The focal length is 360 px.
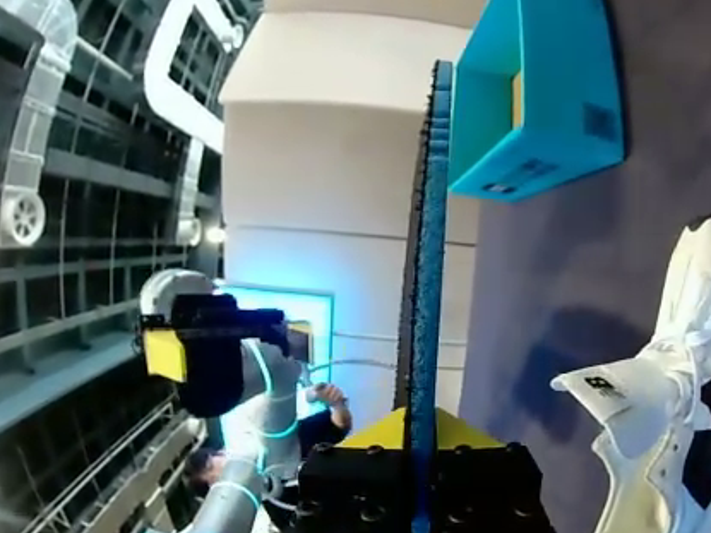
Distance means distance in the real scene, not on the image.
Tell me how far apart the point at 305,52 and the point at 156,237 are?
6.69 meters

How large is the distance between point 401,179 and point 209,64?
7.42 m

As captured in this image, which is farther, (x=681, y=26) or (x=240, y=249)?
(x=240, y=249)

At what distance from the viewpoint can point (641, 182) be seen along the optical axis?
11.45 inches

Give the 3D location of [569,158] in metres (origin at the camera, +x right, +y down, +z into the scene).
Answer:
(0.251, -0.134, 0.364)

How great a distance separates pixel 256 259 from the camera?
200.6 cm

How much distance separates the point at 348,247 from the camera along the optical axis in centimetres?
197.6

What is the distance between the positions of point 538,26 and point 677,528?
0.50 meters

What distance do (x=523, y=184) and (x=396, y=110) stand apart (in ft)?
4.04

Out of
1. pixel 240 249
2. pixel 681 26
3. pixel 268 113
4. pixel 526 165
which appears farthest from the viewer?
pixel 240 249

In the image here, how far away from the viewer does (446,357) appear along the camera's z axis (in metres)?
2.06

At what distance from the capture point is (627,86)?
0.989 ft

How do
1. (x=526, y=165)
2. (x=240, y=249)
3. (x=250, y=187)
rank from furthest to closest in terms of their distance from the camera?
(x=240, y=249) → (x=250, y=187) → (x=526, y=165)

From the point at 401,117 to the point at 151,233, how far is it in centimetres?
698.4

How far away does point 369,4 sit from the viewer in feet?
5.63

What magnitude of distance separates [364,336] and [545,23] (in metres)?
1.83

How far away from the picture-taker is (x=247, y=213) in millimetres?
1932

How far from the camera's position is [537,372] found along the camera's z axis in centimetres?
50.5

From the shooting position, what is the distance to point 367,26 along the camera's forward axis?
1.73 meters

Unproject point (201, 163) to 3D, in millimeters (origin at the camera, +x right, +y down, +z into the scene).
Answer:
(-3427, -2207, 7163)

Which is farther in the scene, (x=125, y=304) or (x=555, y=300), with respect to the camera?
(x=125, y=304)

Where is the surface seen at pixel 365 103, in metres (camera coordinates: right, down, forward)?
(0.025, -0.761, 1.575)

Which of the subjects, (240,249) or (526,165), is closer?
(526,165)
